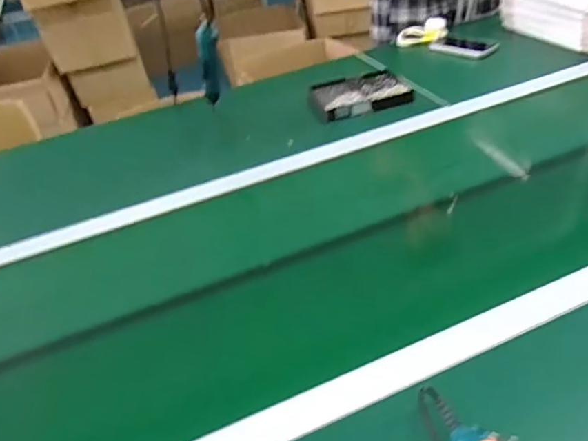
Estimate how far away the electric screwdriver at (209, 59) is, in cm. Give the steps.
Opposite edges: (205, 14), (209, 101)
Real size parallel to the image plane ≈ 16.1 cm
Size in pixels = √((209 − 205)² + (101 − 14)²) = 87 px
Focal length ≈ 470 px
Depth = focal length × real size / size in pixels = 470 × 16.1 / 87 = 87.0 cm
